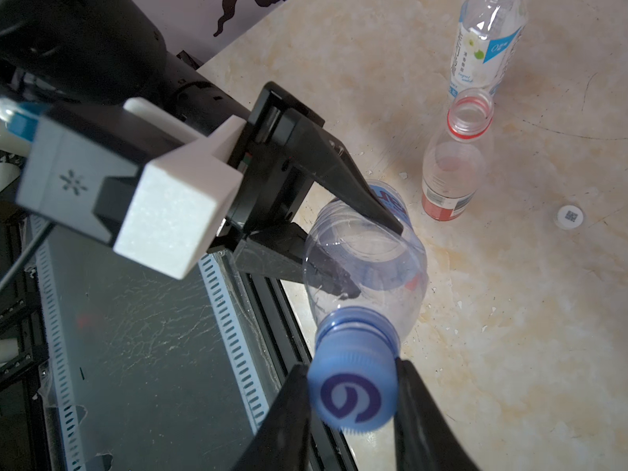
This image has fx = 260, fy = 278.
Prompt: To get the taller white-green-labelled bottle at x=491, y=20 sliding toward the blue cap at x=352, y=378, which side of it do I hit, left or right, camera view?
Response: Right

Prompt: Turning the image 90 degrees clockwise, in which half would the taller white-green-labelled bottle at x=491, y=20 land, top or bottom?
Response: Bottom

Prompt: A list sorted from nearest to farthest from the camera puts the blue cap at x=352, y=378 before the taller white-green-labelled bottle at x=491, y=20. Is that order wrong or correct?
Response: Correct

